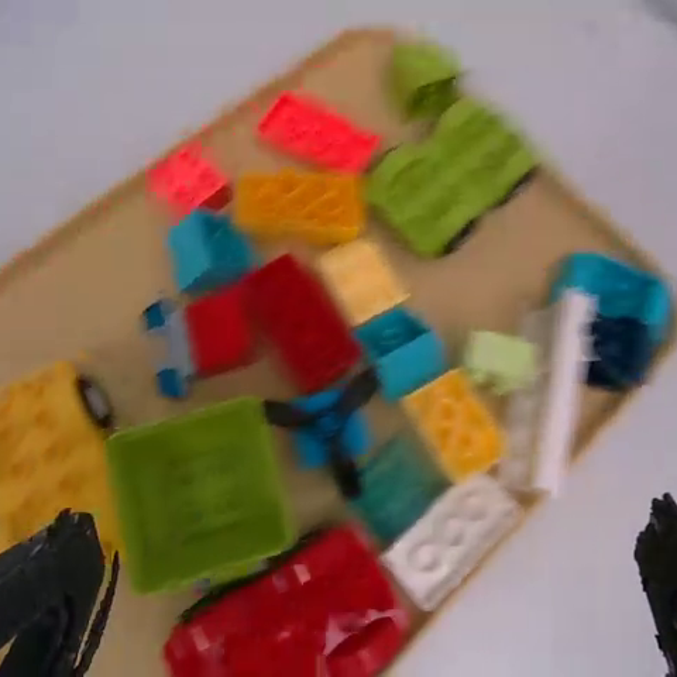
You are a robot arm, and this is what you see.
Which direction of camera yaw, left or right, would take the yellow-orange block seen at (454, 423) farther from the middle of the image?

Left.

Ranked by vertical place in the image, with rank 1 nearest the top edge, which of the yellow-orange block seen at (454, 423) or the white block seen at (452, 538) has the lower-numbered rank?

The yellow-orange block.

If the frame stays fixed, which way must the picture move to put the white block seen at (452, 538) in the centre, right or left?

Left.

